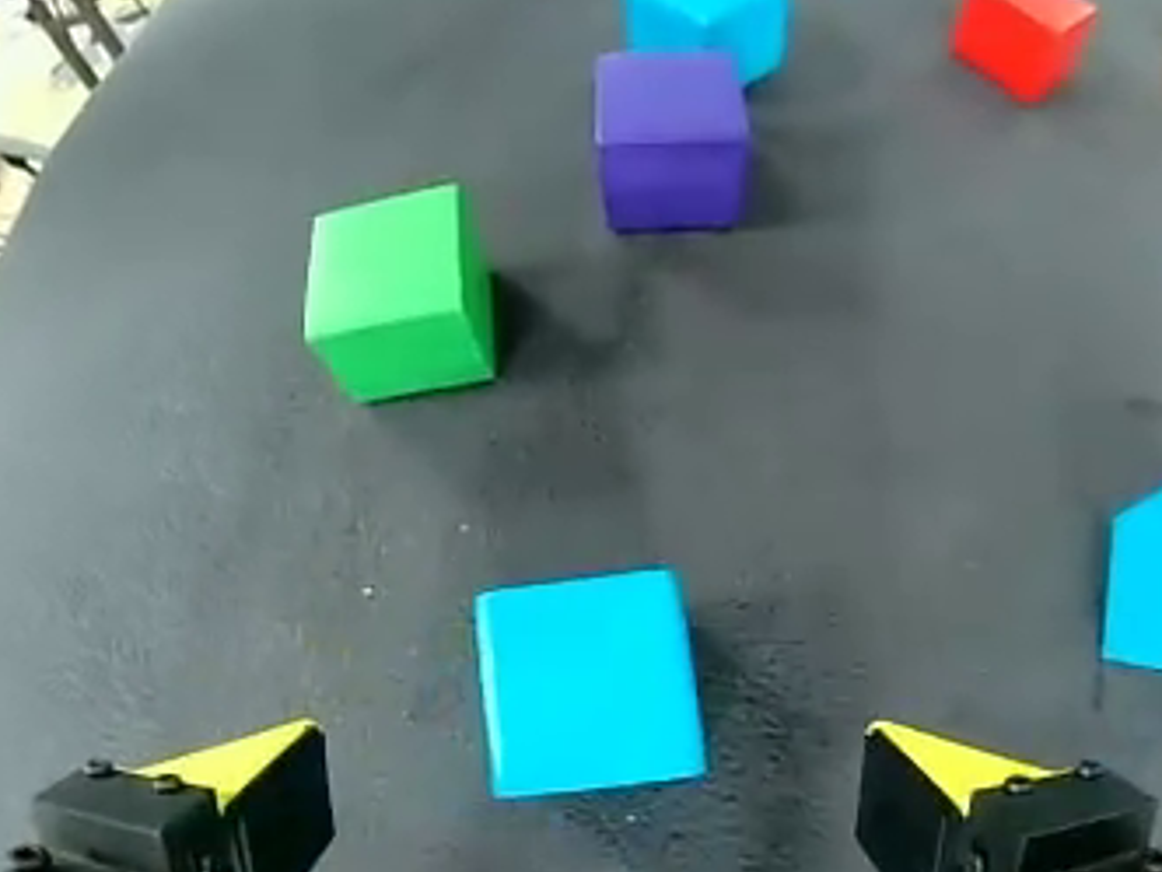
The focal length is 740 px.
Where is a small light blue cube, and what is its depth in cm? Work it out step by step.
Pixel: (586, 660)
Opposite edges: (484, 696), (696, 671)
Span in the image = √((696 - 484)² + (696 - 671)²) = 213 px
True span ≈ 2.9 cm
Distance = focal length · true span / span in the image = 740 · 2.9 / 213 = 10.1 cm
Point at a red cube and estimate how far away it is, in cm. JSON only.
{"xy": [1023, 29], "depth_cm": 15.3}
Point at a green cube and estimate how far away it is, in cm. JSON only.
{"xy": [400, 323], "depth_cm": 12.4}
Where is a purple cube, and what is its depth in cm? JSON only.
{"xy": [673, 134], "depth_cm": 13.3}
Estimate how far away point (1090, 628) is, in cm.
12.4
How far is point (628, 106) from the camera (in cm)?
13.6
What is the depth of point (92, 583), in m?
0.140
